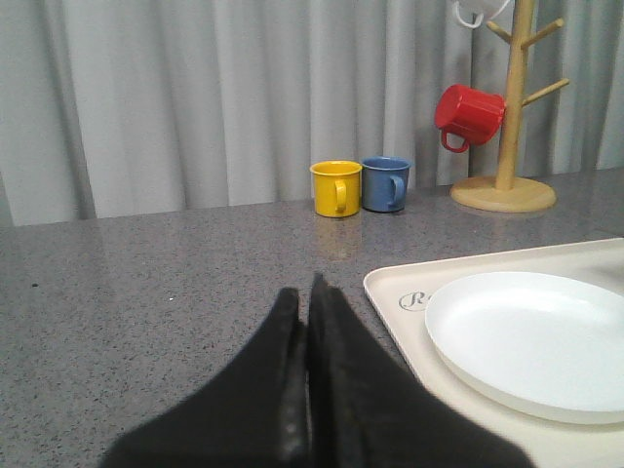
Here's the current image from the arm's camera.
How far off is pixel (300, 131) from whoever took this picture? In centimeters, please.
about 75.7 centimetres

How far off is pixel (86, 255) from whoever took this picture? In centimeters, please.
about 60.2 centimetres

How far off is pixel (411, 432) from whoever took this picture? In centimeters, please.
about 6.1 centimetres

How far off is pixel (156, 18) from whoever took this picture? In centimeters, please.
about 66.5 centimetres

